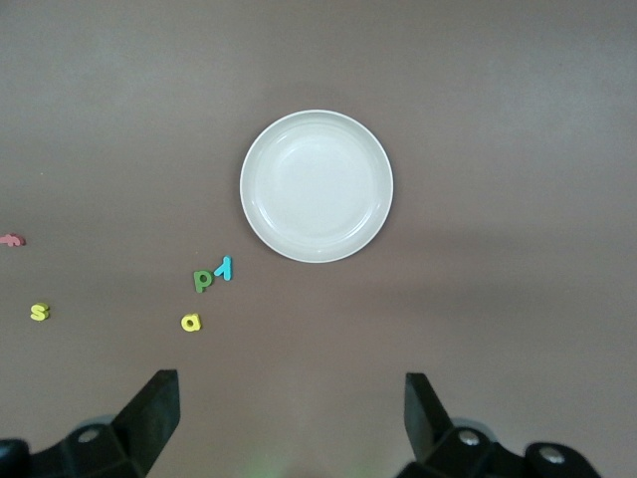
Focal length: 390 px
the depth at the spot at (121, 441), in m?
Answer:
0.112 metres
The spot at (169, 397) or the spot at (109, 428), which one's closer?
Answer:
The spot at (109, 428)
How far is the spot at (531, 448) from where the picture was taken, in m?
Answer:
0.100 metres
Compare the depth of the spot at (381, 313) and the spot at (423, 393); which is closer to the camera?
Answer:
The spot at (423, 393)
How far from the camera would you say the spot at (188, 69) is, in m?
Answer:
0.481 metres
